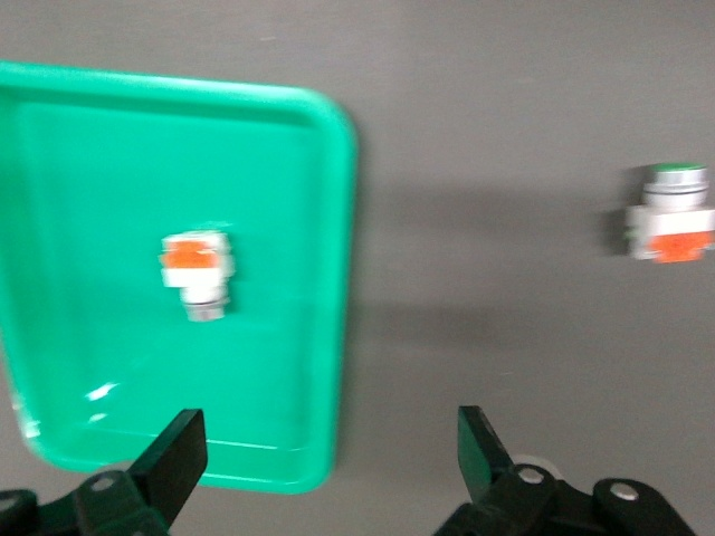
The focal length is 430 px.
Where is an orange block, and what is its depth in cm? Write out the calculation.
Pixel: (197, 268)
Endpoints: (195, 231), (200, 320)
Size in the image = √((200 − 195)² + (320 − 231)²) = 89 px
Actual size ≈ 6.6 cm
Depth = focal length × actual size / size in the image = 430 × 6.6 / 89 = 31.9 cm
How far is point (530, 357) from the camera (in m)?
0.350
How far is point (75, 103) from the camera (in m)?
0.294
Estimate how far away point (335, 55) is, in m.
0.278
